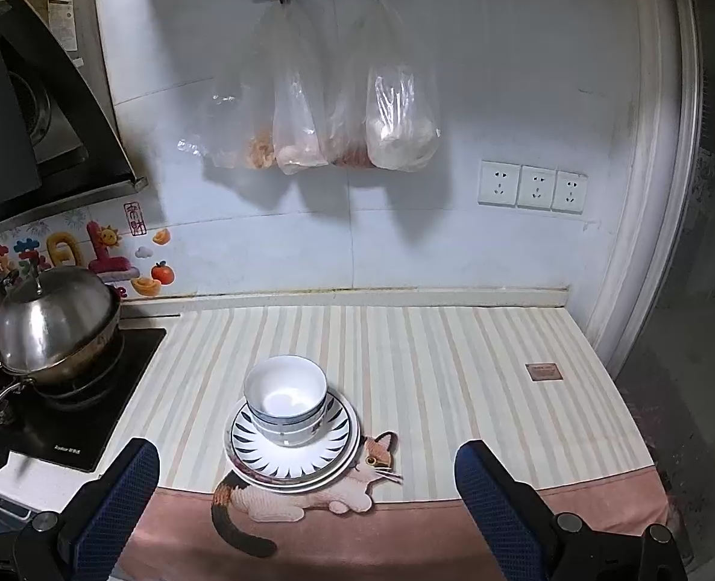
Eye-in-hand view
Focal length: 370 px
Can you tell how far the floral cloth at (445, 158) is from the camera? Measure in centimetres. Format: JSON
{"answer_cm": null}
